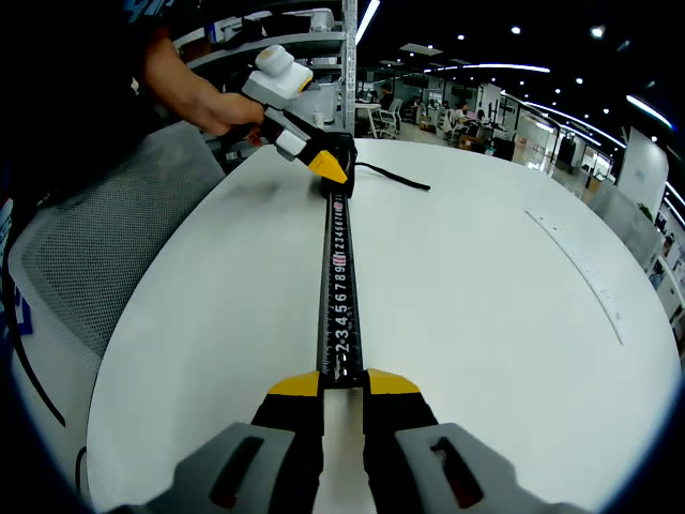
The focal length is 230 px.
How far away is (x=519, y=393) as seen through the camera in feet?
0.36

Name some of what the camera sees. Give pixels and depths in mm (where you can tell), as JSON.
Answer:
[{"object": "grey mesh chair", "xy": [96, 257]}, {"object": "case", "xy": [343, 150], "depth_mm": 270}, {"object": "blade", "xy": [340, 288], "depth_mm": 168}]

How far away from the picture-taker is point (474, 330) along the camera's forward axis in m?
0.15

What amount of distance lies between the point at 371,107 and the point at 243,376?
4293 mm

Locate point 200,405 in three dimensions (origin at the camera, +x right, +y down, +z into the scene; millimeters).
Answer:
(-97, 94, 106)

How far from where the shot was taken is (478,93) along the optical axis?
11.884 feet

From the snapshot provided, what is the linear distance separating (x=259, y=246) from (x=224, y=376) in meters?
0.14

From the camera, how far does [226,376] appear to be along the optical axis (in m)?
0.12

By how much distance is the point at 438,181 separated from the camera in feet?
1.24

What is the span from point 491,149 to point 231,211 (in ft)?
15.87

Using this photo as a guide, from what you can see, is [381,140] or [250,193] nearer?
[250,193]

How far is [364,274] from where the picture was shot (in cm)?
19.9

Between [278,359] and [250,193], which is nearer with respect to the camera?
[278,359]

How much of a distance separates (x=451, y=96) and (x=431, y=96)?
1.730ft

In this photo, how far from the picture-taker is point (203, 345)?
0.14 metres

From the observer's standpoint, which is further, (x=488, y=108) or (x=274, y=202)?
(x=488, y=108)

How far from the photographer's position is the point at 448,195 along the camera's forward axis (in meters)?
0.33

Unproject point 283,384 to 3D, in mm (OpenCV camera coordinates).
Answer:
(-27, 53, 86)
